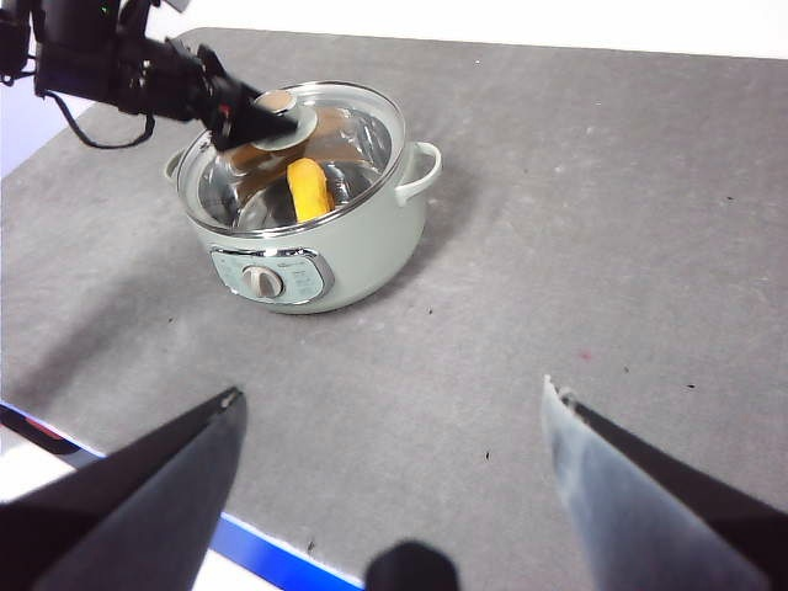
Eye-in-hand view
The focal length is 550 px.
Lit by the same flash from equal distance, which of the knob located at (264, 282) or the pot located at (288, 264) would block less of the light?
the knob
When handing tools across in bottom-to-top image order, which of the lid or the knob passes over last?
the lid
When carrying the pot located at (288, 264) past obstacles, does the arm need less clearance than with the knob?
no
